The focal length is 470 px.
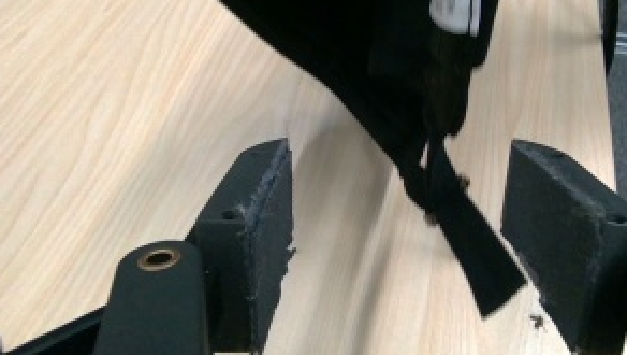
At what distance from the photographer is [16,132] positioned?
0.358m

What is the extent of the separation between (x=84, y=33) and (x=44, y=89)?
6.7 cm

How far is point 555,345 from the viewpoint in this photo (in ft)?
0.765

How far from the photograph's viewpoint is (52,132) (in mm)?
354

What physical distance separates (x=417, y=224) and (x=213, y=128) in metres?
0.160

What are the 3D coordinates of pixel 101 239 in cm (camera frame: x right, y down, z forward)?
(-12.8, 3.7, 30.0)

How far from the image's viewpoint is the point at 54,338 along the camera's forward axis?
0.067 meters

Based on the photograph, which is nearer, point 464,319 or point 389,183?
point 464,319

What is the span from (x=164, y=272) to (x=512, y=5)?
1.322 feet

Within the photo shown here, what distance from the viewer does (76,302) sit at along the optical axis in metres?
0.280

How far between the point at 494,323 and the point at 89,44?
381mm

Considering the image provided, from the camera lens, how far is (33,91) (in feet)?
1.253

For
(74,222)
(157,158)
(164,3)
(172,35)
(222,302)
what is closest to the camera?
(222,302)

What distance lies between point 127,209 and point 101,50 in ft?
0.548

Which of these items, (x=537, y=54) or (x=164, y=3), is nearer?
(x=537, y=54)

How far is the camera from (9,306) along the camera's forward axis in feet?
0.930

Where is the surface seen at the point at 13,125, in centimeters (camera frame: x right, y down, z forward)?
(-21.9, -3.9, 36.2)

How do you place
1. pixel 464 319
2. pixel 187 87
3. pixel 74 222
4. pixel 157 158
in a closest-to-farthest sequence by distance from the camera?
pixel 464 319 → pixel 74 222 → pixel 157 158 → pixel 187 87

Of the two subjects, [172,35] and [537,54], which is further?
[172,35]

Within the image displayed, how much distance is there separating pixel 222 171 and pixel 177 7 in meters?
0.194

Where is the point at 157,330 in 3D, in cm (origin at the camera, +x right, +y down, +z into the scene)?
(-1.8, 1.8, 5.8)

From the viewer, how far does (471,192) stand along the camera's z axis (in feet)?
0.944

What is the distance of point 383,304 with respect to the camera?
0.257 m
